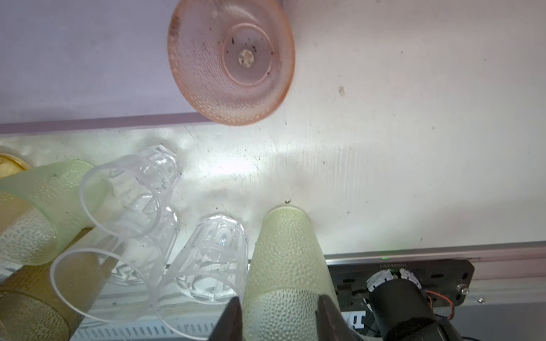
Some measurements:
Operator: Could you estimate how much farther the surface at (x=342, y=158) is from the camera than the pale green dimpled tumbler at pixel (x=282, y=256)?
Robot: 5.4 centimeters
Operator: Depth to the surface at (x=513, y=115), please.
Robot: 22.8 centimeters
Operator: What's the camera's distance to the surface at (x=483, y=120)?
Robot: 23.1 centimeters
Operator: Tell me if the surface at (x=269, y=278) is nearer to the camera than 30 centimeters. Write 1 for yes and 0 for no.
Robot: 1
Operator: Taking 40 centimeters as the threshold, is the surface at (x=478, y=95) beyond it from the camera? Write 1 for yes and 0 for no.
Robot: 0
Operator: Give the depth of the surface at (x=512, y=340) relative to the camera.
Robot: 34.7 centimeters
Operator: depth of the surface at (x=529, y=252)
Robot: 29.0 centimeters
